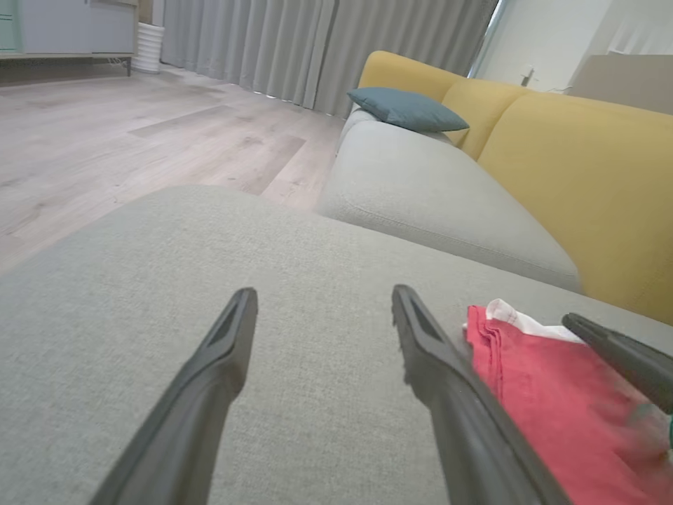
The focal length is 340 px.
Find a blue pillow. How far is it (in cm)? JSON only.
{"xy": [406, 109], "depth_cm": 159.8}
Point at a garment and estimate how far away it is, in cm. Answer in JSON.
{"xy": [546, 393], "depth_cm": 21.6}
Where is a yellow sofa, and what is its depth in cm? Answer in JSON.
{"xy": [610, 175], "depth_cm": 75.2}
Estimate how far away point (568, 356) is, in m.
0.243
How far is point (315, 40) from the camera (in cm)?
323.1
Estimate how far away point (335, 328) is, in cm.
28.3
